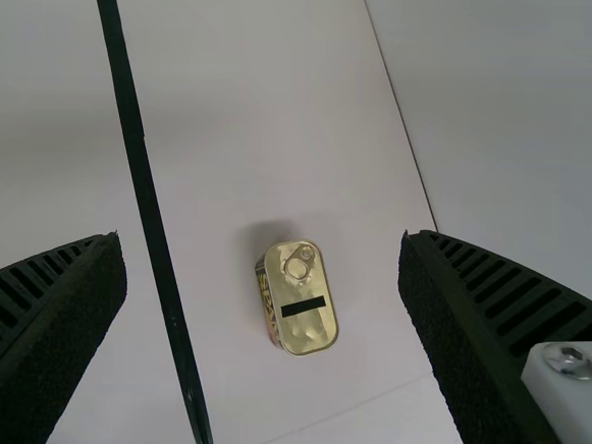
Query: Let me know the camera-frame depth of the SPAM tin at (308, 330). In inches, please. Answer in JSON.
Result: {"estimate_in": 14.0}
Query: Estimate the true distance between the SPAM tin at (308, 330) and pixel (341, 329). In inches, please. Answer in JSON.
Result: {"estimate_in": 2.8}
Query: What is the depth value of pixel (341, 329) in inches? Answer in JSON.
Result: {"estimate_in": 16.4}
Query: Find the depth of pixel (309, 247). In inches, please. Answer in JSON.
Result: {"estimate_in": 14.6}
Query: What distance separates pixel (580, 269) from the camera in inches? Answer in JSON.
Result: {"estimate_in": 13.5}
